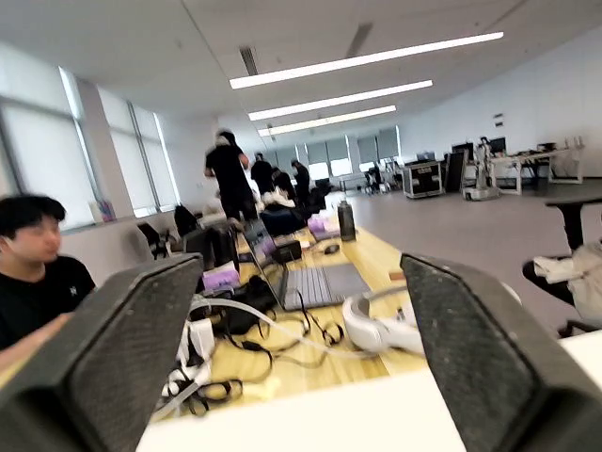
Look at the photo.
**Question:** In this image, is the point at (451, 373) over 3 cm away from the camera? Write 1 for yes and 0 for no.
**Answer:** 1

**Question:** In this image, is the point at (18, 210) over 40 cm away from the camera? Write 1 for yes and 0 for no.
**Answer:** 1

**Question:** In this image, is the point at (483, 314) over 3 cm away from the camera? Write 1 for yes and 0 for no.
**Answer:** 1

**Question:** In this image, is the point at (546, 437) over 2.6 cm away from the camera? Write 1 for yes and 0 for no.
**Answer:** 1

